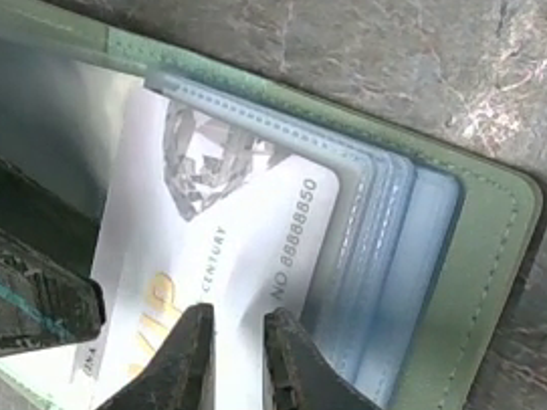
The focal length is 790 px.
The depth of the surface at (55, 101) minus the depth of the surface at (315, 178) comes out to 46 millimeters.
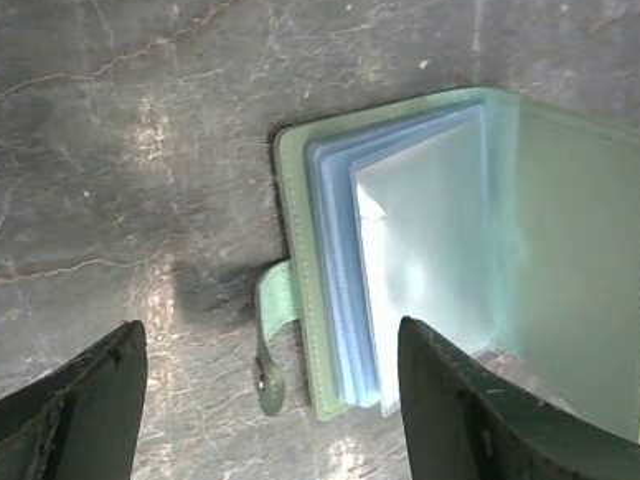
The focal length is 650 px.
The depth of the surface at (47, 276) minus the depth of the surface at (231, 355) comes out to -36 millimeters.
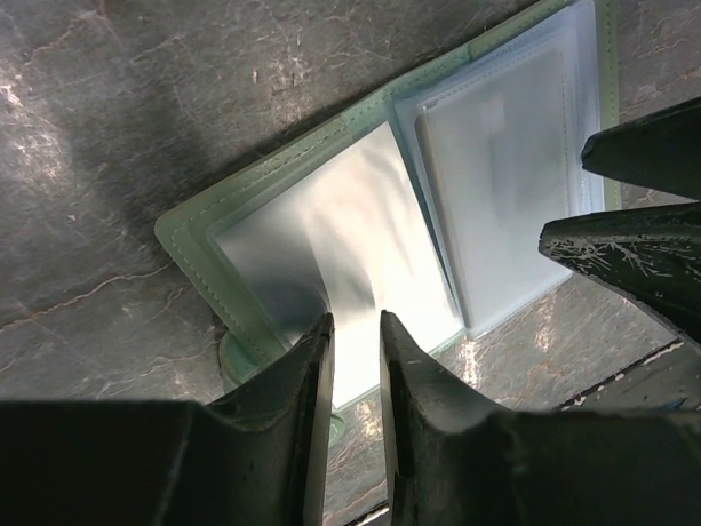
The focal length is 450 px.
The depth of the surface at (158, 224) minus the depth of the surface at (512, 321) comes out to -80 millimeters.
